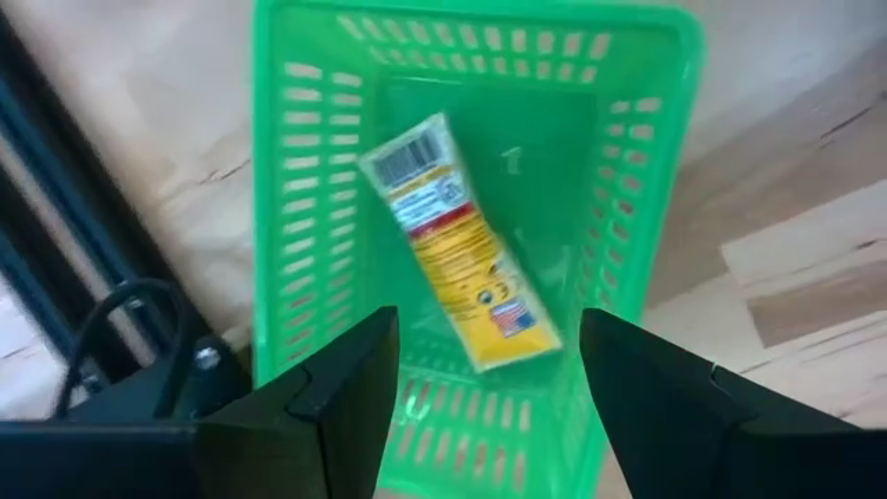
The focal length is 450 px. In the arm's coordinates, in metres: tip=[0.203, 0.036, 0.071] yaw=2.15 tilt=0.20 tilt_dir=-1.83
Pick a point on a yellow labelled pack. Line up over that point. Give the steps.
Yellow labelled pack: at (458, 243)
Spot straight below the gripper: (495, 278)
Error right in the image ≈ -0.013 m
Error up in the image ≈ 0.012 m
Image right, in the arm's axes = (cos(yaw), sin(yaw)) = (cos(2.15), sin(2.15)) = (-0.547, 0.837)
Image up, in the arm's axes = (-sin(yaw), cos(yaw)) = (-0.837, -0.547)
Move = error right * image right + error up * image up = -0.013 * (-0.547, 0.837) + 0.012 * (-0.837, -0.547) = (-0.003, -0.017) m
Goal = tip + move = (0.203, 0.036) + (-0.003, -0.017) = (0.200, 0.019) m
Length of the move = sqrt((-0.003)^2 + (-0.017)^2) = 0.017 m
Lined up before moving (within 0.02 m)? 0.017 < 0.02, so yes
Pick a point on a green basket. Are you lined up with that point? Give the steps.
Green basket: at (471, 83)
Spot straight below the gripper: (495, 278)
Error right in the image ≈ -0.011 m
Error up in the image ≈ 0.068 m
Image right, in the arm's axes = (cos(yaw), sin(yaw)) = (cos(2.15), sin(2.15)) = (-0.547, 0.837)
Image up, in the arm's axes = (-sin(yaw), cos(yaw)) = (-0.837, -0.547)
Move = error right * image right + error up * image up = -0.011 * (-0.547, 0.837) + 0.068 * (-0.837, -0.547) = (-0.051, -0.046) m
Goal = tip + move = (0.203, 0.036) + (-0.051, -0.046) = (0.152, -0.010) m
Length of the move = sqrt((-0.051)^2 + (-0.046)^2) = 0.069 m
Lined up (within 0.02 m)? 0.069 >= 0.02, so no
